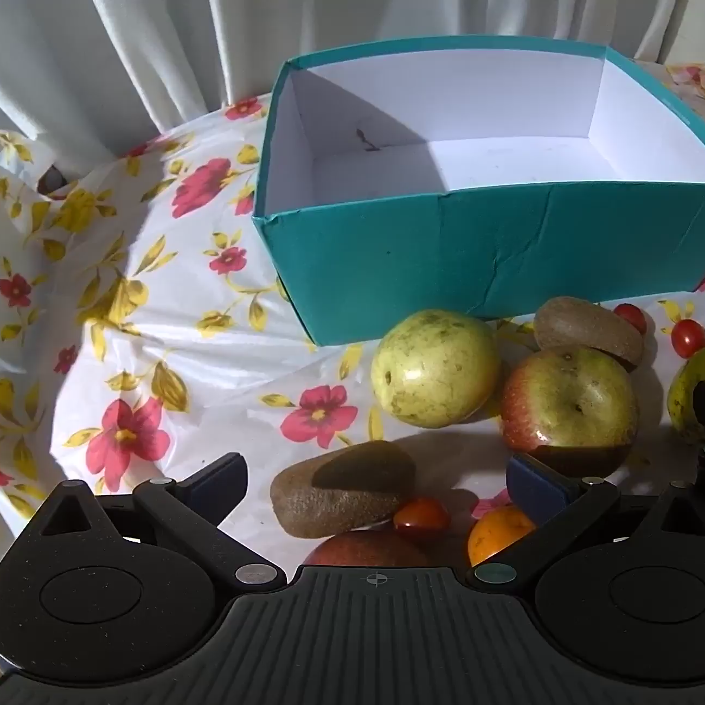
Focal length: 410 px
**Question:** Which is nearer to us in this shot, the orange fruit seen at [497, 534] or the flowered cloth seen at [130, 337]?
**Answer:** orange fruit

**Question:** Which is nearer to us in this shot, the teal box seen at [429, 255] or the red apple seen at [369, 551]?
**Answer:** red apple

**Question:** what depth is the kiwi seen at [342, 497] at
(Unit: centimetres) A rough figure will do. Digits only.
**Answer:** 17

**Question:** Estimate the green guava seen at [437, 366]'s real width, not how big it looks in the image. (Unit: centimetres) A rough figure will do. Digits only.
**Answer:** 6

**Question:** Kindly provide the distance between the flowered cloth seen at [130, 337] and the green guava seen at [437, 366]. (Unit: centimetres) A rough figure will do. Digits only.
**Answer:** 24

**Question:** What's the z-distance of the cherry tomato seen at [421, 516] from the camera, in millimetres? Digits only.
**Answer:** 180

